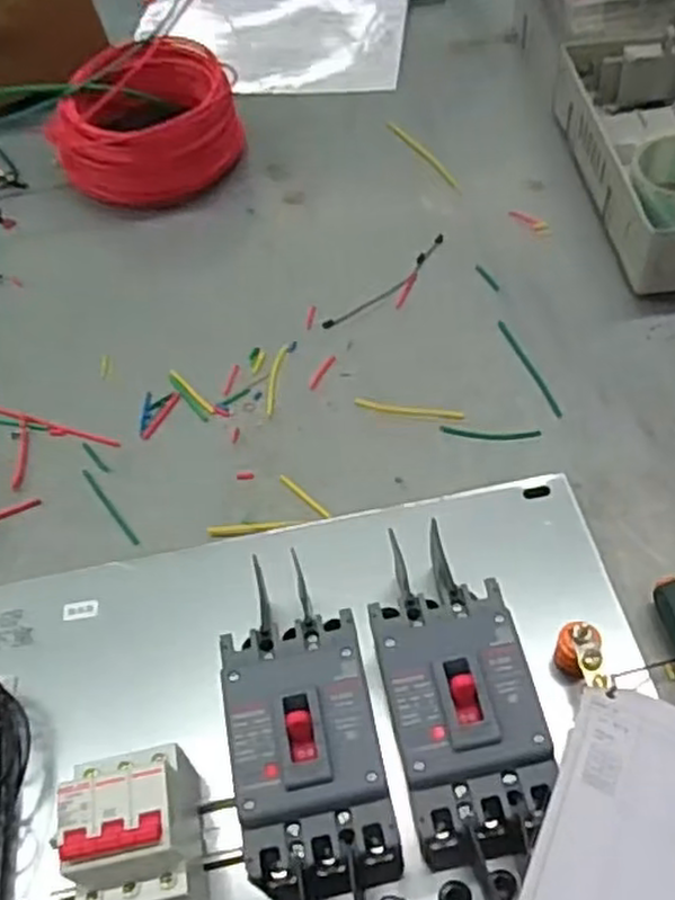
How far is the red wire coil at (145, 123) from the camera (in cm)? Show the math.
Edge pixels: (45, 130), (245, 130)
True size ≈ 19.4 cm
Size in pixels = 245 - 45 = 200 px
Focal length ≈ 800 px
Distance from the camera = focal length * true size / size in pixels = 800 * 19.4 / 200 = 77.6 cm
